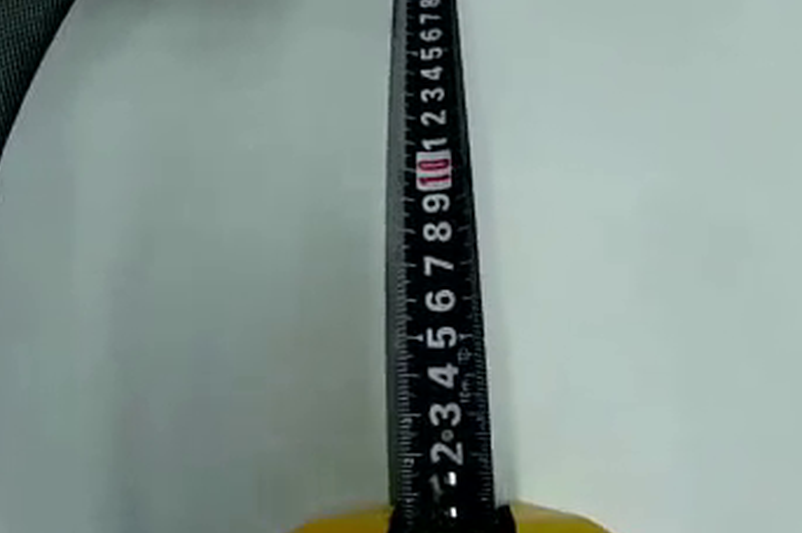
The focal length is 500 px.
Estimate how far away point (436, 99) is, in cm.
14.9
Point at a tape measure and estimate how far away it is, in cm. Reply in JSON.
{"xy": [433, 298], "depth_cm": 13.4}
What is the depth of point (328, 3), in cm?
18.9
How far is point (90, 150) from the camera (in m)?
0.171
